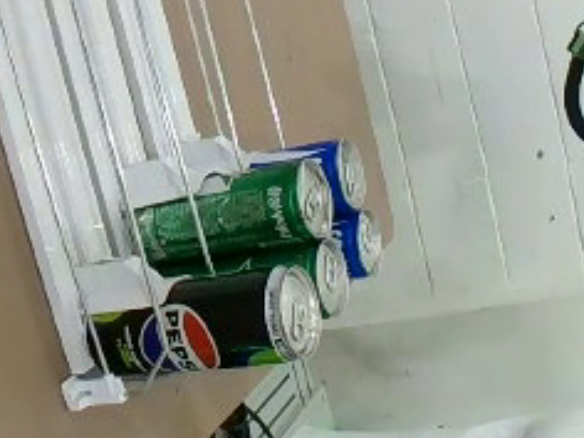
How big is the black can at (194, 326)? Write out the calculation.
Physical size ≈ 13.6 cm
Endpoints: (96, 340), (319, 309)
Size in the image = sqrt((319 - 96)^2 + (340 - 309)^2) = 225 px
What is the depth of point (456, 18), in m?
1.984
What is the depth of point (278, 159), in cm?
62.3
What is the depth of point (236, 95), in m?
0.796
